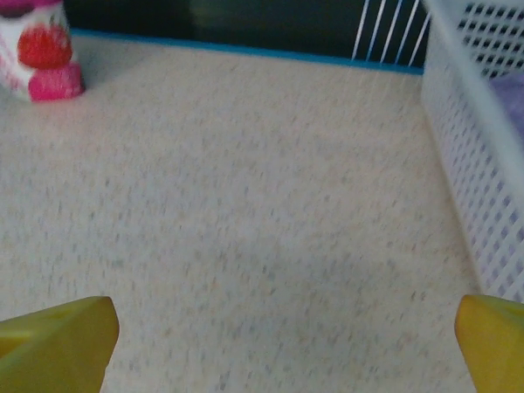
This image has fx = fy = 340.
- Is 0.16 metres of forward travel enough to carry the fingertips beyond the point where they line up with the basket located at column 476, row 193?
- Yes.
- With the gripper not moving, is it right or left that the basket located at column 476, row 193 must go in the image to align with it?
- Left.
